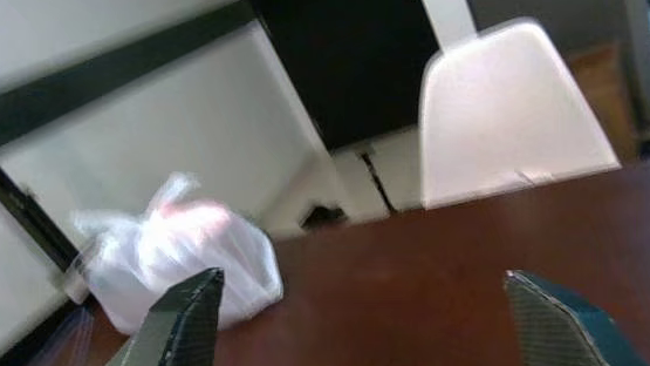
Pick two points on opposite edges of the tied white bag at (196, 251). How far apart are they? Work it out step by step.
Real size ≈ 20.1 cm
Edge pixels: (92, 293), (257, 228)
Size in pixels = √((257 − 92)² + (293 − 228)²) = 177 px
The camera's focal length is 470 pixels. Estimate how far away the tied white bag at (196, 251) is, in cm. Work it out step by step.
Depth = focal length × real size ÷ size in pixels = 470 × 20.1 ÷ 177 = 53.4 cm
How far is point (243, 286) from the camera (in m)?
0.522
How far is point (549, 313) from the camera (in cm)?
9.0
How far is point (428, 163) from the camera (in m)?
1.089
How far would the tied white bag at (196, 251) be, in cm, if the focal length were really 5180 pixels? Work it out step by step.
Depth = focal length × real size ÷ size in pixels = 5180 × 20.1 ÷ 177 = 588.2 cm
